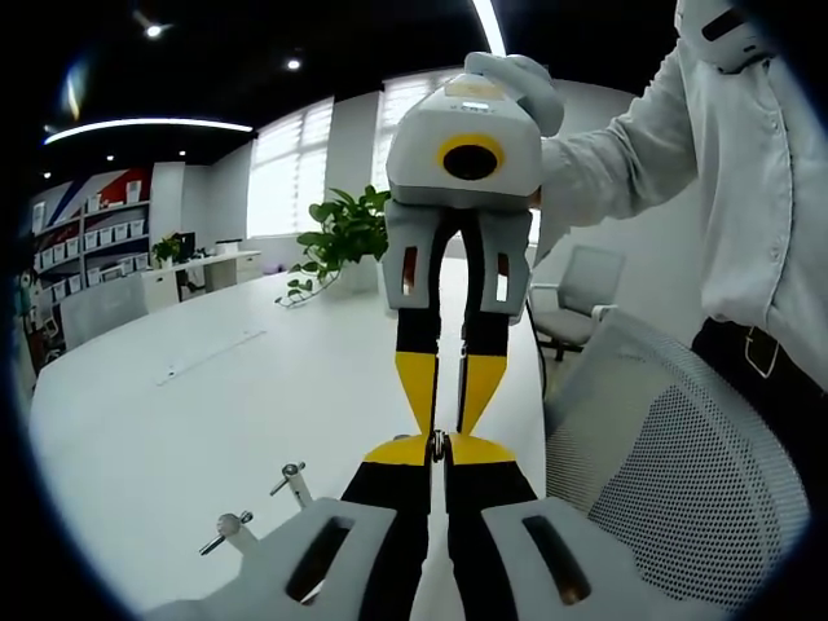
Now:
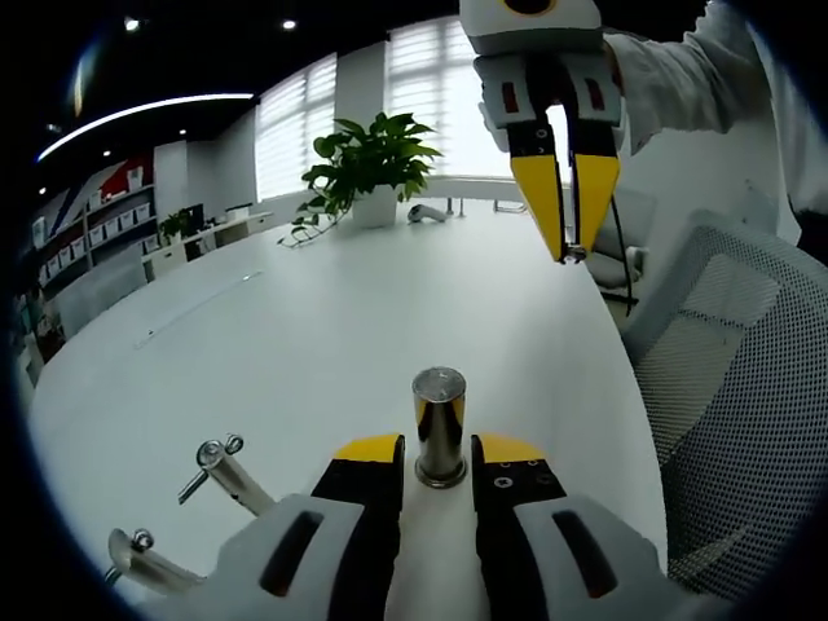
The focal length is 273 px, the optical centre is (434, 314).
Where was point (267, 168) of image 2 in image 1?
[258, 205]
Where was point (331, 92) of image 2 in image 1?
[325, 137]
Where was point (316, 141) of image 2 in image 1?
[312, 206]
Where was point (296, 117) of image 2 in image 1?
[291, 157]
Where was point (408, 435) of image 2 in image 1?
hidden
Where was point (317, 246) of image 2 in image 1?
[310, 308]
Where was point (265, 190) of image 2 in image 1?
[255, 227]
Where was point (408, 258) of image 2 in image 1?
[387, 331]
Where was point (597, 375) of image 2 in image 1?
[513, 434]
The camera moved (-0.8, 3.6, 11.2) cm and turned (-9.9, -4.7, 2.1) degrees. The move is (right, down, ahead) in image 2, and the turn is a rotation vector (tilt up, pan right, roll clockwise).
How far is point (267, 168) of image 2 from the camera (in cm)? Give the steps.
Same point in image 1: (258, 205)
Lens distortion: too large to triangulate
Depth by eye ~ 290.3 cm
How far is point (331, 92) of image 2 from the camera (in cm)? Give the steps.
Same point in image 1: (325, 137)
Lens distortion: too large to triangulate
Depth by eye ~ 216.2 cm
